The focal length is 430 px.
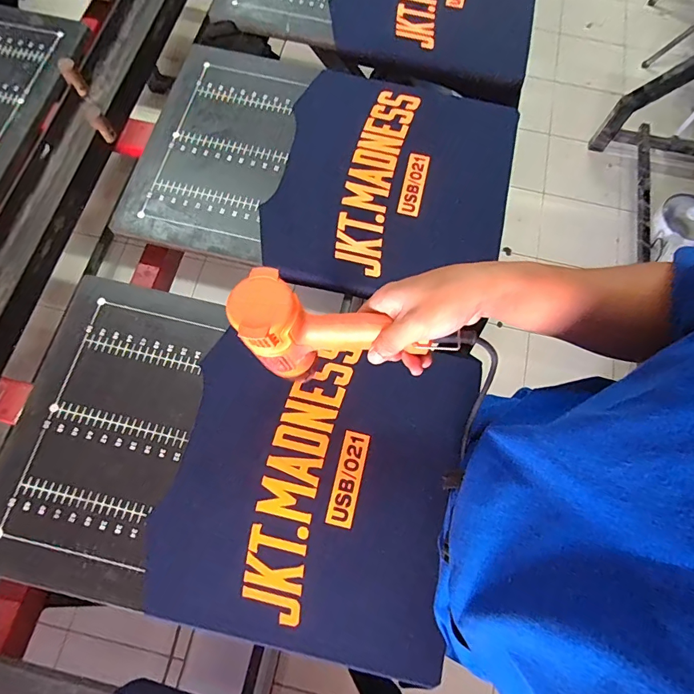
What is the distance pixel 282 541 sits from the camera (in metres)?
0.537

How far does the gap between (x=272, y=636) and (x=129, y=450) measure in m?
0.292

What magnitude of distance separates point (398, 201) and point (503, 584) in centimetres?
56.5

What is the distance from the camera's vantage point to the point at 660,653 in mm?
209

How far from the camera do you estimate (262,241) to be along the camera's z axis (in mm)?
668

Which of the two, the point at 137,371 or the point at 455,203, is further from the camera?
the point at 455,203

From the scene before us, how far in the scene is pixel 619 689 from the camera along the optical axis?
0.223 m

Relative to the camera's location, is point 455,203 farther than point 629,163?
No

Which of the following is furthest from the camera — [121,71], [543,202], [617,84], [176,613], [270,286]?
[617,84]

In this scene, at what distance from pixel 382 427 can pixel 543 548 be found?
29.2 centimetres

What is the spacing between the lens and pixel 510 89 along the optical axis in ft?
2.635

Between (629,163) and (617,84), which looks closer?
(629,163)

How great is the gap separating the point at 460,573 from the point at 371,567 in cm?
17.3

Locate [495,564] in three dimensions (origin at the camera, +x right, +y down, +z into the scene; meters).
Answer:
(0.122, 0.179, 0.352)

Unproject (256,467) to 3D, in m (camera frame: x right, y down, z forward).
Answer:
(-0.119, 0.158, 0.563)

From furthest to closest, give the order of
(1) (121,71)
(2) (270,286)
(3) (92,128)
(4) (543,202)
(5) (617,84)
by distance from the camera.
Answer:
(5) (617,84) → (4) (543,202) → (1) (121,71) → (3) (92,128) → (2) (270,286)

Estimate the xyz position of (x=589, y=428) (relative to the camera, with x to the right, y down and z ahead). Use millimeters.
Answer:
(167, 56, 295)

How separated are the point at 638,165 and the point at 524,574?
205.8 centimetres

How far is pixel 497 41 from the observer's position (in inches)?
32.17

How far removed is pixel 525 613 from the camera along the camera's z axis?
0.302 metres

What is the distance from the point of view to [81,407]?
0.578m

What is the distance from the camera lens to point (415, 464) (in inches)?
22.42

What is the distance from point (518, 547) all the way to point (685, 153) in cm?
226.4
